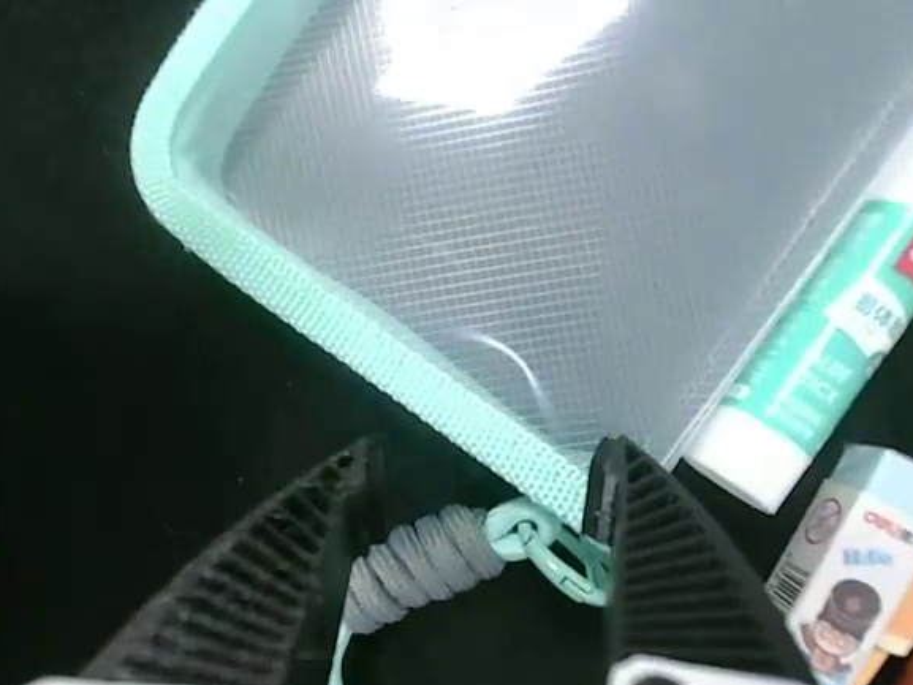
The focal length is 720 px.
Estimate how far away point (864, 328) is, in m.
0.14
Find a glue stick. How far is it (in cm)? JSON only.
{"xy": [888, 257], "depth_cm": 13.7}
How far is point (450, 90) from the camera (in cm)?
14.9
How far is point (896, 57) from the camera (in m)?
0.14
